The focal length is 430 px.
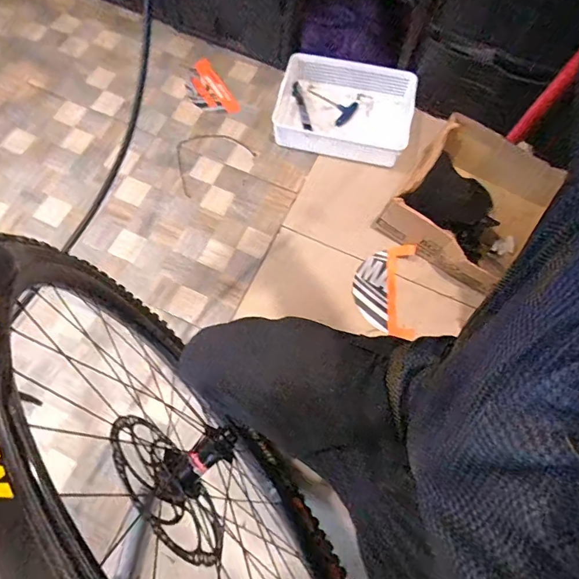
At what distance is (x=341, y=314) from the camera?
3.134 feet

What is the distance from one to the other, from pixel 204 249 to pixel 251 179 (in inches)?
8.74

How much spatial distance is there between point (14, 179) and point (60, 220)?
0.176m

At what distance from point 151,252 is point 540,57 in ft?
2.978

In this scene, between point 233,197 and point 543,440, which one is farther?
point 233,197

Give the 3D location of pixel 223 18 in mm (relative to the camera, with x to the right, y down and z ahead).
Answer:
(-177, -725, 1133)

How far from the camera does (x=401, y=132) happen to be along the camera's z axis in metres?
1.036

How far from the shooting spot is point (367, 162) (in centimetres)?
107.6

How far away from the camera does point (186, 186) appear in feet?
3.422

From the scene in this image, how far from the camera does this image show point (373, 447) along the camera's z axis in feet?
1.788

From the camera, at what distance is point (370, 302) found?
961 mm

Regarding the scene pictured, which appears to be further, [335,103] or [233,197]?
[335,103]

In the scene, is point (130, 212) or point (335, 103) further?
point (335, 103)

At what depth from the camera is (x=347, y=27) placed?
1027 mm

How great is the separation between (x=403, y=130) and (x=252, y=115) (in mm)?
393

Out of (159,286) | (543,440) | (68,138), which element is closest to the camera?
(543,440)

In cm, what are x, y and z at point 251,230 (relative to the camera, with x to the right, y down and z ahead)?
(-8.8, -13.9, 100.5)

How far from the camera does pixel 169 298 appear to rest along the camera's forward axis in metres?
0.952

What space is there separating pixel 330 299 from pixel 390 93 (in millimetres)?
588

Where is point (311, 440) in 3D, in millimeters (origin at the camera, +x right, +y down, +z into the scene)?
(29, 200, 577)

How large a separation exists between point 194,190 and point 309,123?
338 millimetres

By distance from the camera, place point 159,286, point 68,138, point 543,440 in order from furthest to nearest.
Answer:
point 68,138 > point 159,286 > point 543,440

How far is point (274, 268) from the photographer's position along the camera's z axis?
976 mm
